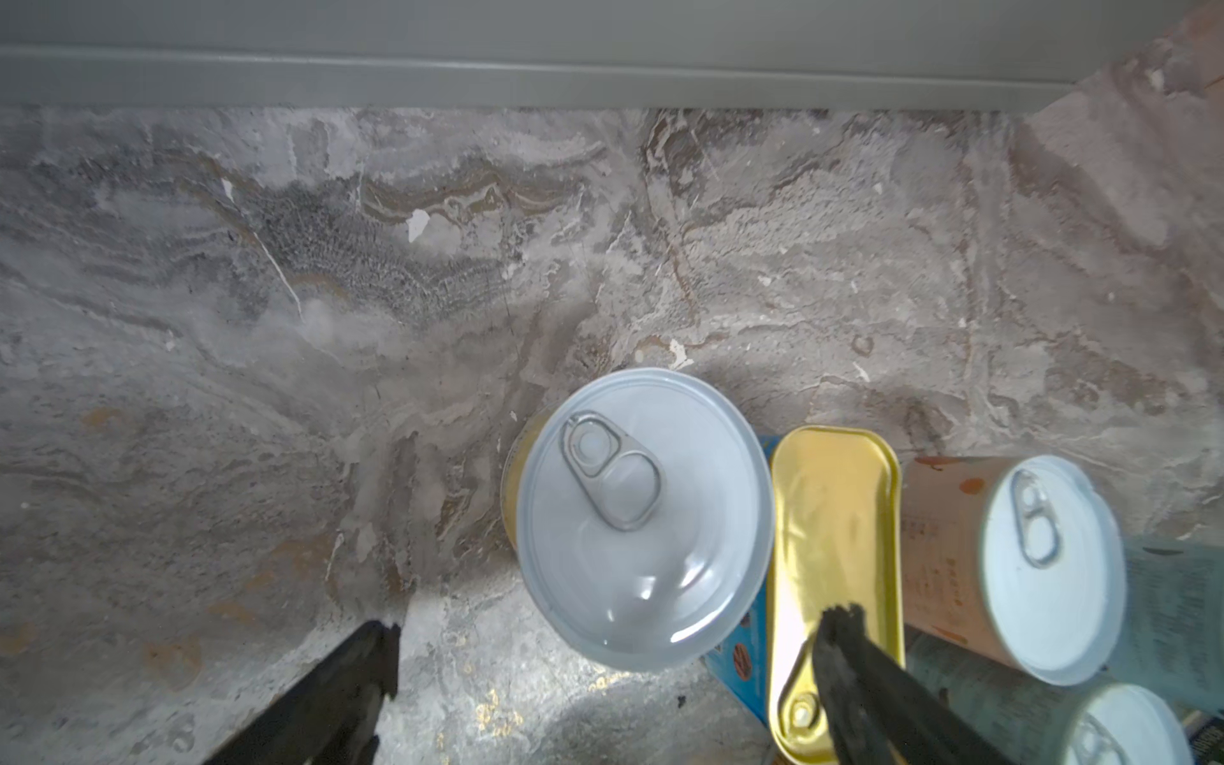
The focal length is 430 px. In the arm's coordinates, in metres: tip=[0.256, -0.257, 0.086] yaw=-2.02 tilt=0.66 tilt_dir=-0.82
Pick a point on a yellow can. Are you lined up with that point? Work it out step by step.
Yellow can: at (643, 517)
Going straight down, the gripper lands at: (579, 618)
Error right in the image ≈ 0.017 m
Error up in the image ≈ 0.023 m
Image right, in the arm's axes = (cos(yaw), sin(yaw)) = (cos(-2.02), sin(-2.02)) = (-0.434, -0.901)
Image up, in the arm's axes = (-sin(yaw), cos(yaw)) = (0.901, -0.434)
Move = error right × image right + error up × image up = 0.017 × (-0.434, -0.901) + 0.023 × (0.901, -0.434) = (0.013, -0.025) m
Goal = tip + move = (0.256, -0.257) + (0.013, -0.025) = (0.269, -0.282) m
Length of the move = √(0.013² + (-0.025)²) = 0.028 m
Lined up (within 0.02 m)? 0.028 ≥ 0.02, so no
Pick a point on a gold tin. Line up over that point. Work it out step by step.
Gold tin: at (834, 523)
Going straight down, the gripper lands at: (579, 618)
Error right in the image ≈ 0.093 m
Error up in the image ≈ 0.017 m
Image right, in the arm's axes = (cos(yaw), sin(yaw)) = (cos(-2.02), sin(-2.02)) = (-0.434, -0.901)
Image up, in the arm's axes = (-sin(yaw), cos(yaw)) = (0.901, -0.434)
Move = error right × image right + error up × image up = 0.093 × (-0.434, -0.901) + 0.017 × (0.901, -0.434) = (-0.025, -0.091) m
Goal = tip + move = (0.256, -0.257) + (-0.025, -0.091) = (0.231, -0.348) m
Length of the move = √((-0.025)² + (-0.091)²) = 0.094 m
Lined up to begin with (within 0.02 m)? 0.094 ≥ 0.02, so no
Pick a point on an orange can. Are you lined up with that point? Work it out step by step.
Orange can: at (1045, 563)
Going straight down, the gripper lands at: (579, 618)
Error right in the image ≈ 0.174 m
Error up in the image ≈ 0.003 m
Image right, in the arm's axes = (cos(yaw), sin(yaw)) = (cos(-2.02), sin(-2.02)) = (-0.434, -0.901)
Image up, in the arm's axes = (-sin(yaw), cos(yaw)) = (0.901, -0.434)
Move = error right × image right + error up × image up = 0.174 × (-0.434, -0.901) + 0.003 × (0.901, -0.434) = (-0.073, -0.158) m
Goal = tip + move = (0.256, -0.257) + (-0.073, -0.158) = (0.183, -0.415) m
Length of the move = √((-0.073)² + (-0.158)²) = 0.174 m
Lined up (within 0.02 m)? 0.174 ≥ 0.02, so no
